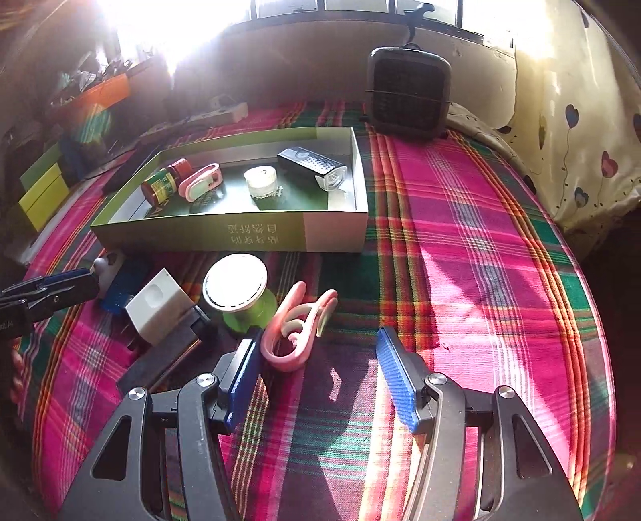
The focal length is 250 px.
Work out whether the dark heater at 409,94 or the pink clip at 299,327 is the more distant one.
the dark heater
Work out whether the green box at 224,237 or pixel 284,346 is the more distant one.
the green box at 224,237
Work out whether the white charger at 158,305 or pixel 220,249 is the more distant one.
pixel 220,249
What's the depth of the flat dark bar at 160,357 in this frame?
11.1 cm
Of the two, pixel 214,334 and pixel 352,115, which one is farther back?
pixel 352,115
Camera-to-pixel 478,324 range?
12.2 cm
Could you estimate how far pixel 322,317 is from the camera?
12.5 cm
